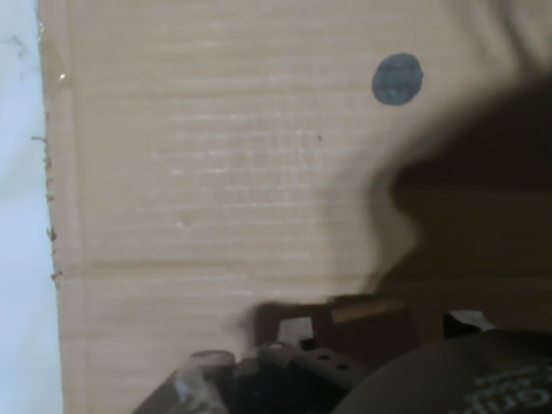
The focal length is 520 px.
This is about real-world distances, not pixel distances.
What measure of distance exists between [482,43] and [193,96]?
0.415ft

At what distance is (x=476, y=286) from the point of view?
0.228 meters

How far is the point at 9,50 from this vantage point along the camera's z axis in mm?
240

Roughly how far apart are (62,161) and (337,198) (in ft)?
0.409

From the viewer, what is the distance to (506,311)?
22.7cm

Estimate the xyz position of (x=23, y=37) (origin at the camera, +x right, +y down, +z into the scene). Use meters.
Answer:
(-0.114, -0.076, 0.239)

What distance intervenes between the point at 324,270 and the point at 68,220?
0.388ft

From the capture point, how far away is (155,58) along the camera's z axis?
0.232 meters

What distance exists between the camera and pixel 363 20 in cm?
22.5

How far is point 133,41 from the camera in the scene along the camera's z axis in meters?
0.232

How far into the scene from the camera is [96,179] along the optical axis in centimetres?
23.7

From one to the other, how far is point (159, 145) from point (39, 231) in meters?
0.069

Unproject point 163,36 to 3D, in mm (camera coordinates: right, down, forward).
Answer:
(-49, -75, 231)

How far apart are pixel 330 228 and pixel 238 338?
0.213 ft

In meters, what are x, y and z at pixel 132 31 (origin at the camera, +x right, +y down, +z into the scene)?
(-0.063, -0.077, 0.232)

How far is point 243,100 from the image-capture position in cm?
23.0

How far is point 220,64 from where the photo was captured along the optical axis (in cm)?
23.0

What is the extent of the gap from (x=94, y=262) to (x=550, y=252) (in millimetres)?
202
